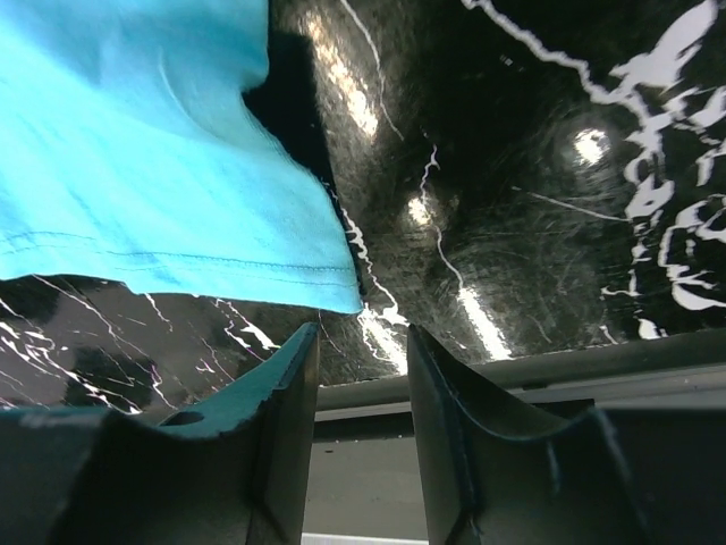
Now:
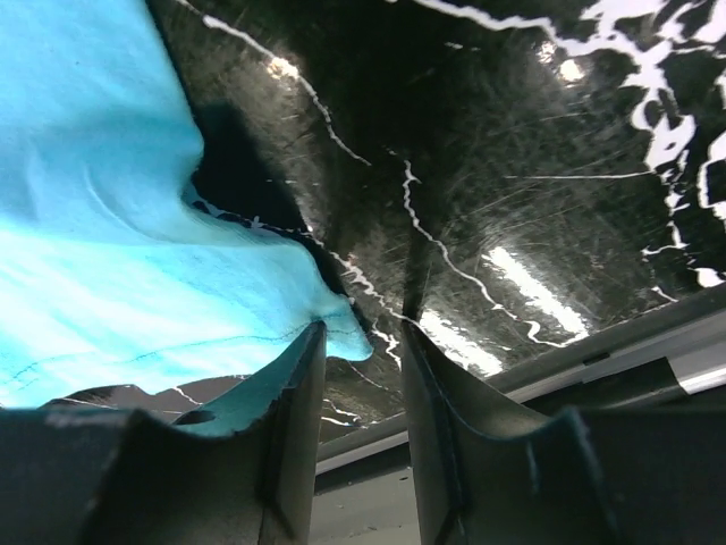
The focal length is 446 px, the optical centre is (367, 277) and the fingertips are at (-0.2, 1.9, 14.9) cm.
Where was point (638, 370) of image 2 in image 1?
[566, 405]
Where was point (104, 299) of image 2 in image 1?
[124, 184]
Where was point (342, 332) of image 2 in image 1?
[340, 284]
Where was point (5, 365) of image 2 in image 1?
[3, 223]
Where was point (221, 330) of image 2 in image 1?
[221, 249]
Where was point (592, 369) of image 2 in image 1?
[529, 394]
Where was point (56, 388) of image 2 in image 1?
[42, 264]
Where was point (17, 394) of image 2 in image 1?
[5, 257]
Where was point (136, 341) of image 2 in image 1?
[137, 237]
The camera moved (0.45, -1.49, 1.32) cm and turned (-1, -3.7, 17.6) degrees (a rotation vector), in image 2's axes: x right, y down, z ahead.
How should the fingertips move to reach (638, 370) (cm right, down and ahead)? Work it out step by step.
Same point in image 1: (566, 405)
Lens distortion: small
With the camera's turn undone = (566, 405) rotated by (1, 3.7, -17.6) degrees = (630, 328)
Disparity in y = 328 - 370 = -42 px
Pixels from centre = 328 - 277 = 51 px
Depth = (focal length * move down - pixels from centre * move ahead) / disparity = (446 * (-1.49) - 51 * 1.32) / (-42) = (-664.54 - 67.32) / (-42) = -731.86 / (-42) = 17.4 cm
Right of the camera = (x - centre x) * depth / focal length = (638 - 367) * 17.4 / 446 = 10.6 cm
Down from the camera = (y - centre y) * depth / focal length = (370 - 277) * 17.4 / 446 = 3.6 cm
From the fingertips = (right, down, depth) - fingertips = (10.6, 3.6, 17.4) - (-0.2, 1.9, 14.9) = (10.8, 1.7, 2.5) cm
Is that point where the fingertips would close? no
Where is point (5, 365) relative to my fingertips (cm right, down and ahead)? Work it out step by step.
Same point in image 1: (3, 223)
Lens distortion: small
With the camera's turn undone = (3, 223) rotated by (1, 3.7, -17.6) degrees = (48, 321)
Disparity in y = 321 - 365 = -44 px
Pixels from centre = 321 - 277 = 44 px
Depth = (focal length * move down - pixels from centre * move ahead) / disparity = (446 * (-1.49) - 44 * 1.32) / (-44) = (-664.54 - 58.08) / (-44) = -722.62 / (-44) = 16.4 cm
Right of the camera ~ -13.5 cm
Down from the camera ~ 3.3 cm
From the fingertips = (right, down, depth) - fingertips = (-13.5, 3.3, 16.4) - (-0.2, 1.9, 14.9) = (-13.3, 1.4, 1.5) cm
Is that point where the fingertips would close? no
